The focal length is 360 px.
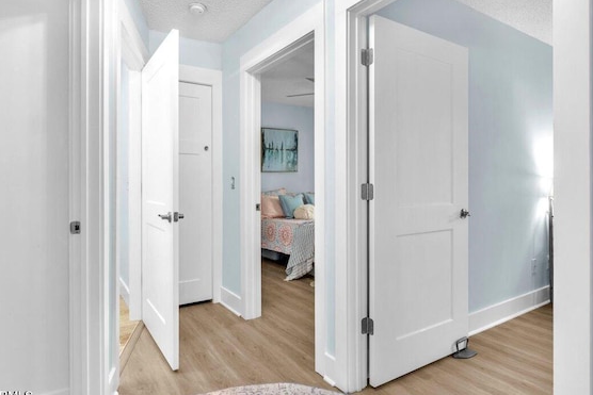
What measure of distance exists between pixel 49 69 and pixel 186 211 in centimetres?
177

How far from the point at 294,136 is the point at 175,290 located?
15.2ft

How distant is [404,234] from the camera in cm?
200

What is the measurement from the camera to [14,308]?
4.62ft

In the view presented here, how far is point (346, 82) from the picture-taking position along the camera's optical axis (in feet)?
5.95

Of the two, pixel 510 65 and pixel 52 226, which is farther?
pixel 510 65

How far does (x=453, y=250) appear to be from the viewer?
2262 mm

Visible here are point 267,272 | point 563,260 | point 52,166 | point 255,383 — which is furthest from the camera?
point 267,272

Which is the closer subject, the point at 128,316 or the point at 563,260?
the point at 563,260

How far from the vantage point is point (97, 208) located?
1.50 metres

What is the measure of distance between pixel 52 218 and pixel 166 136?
0.77 m

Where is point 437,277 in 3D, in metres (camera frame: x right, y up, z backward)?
(0.84, -0.48, -2.18)

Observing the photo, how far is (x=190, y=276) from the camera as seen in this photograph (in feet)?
10.3

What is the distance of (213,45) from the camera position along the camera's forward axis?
3.13 m

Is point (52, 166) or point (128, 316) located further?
point (128, 316)

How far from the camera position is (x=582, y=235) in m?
1.01

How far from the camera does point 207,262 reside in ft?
10.5

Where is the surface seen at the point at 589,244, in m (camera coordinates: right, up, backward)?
(0.79, -0.13, -1.00)

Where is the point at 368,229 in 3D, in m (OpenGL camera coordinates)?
(0.38, -0.17, -1.89)

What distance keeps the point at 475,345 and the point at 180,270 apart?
2.31m

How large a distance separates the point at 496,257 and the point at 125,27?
298 cm

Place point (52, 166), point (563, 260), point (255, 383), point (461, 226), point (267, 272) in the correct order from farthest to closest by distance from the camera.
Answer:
point (267, 272) > point (461, 226) > point (255, 383) > point (52, 166) > point (563, 260)

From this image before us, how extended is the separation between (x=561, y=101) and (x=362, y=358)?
146 cm
